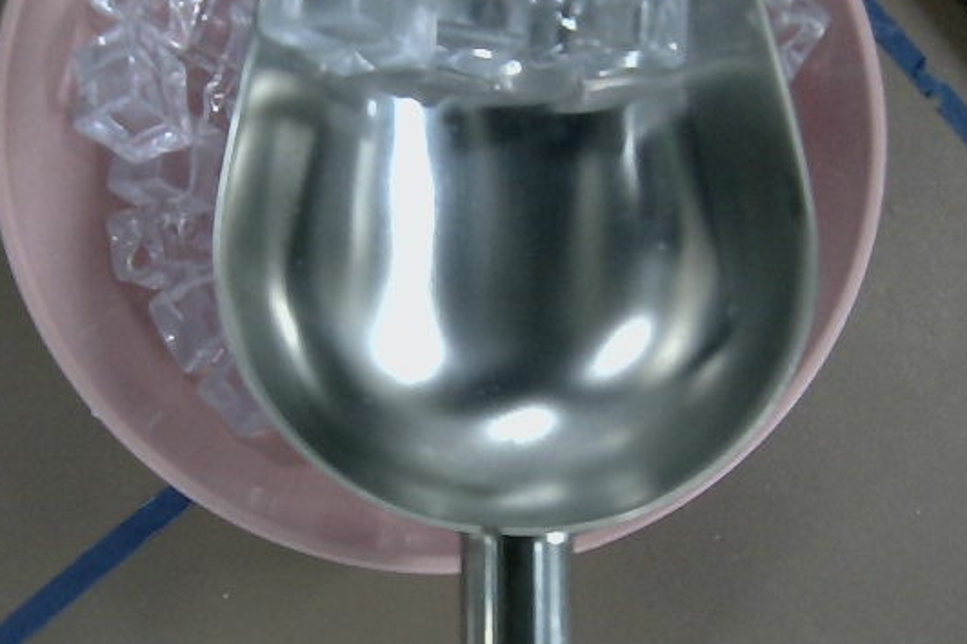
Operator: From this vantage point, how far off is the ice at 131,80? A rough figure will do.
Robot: Around 21 cm
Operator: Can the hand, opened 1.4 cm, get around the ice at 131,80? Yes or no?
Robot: No
